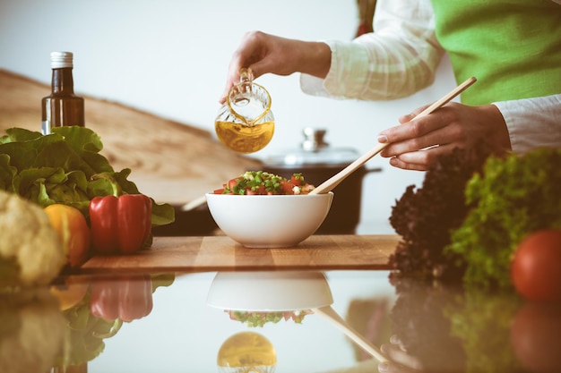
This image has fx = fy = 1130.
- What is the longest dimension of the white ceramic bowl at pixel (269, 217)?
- 0.14 m.
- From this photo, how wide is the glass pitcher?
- 0.08 m.
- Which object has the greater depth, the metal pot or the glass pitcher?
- The metal pot.
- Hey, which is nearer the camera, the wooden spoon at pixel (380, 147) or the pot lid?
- The wooden spoon.
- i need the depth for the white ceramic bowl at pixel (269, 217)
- 1.40 m.
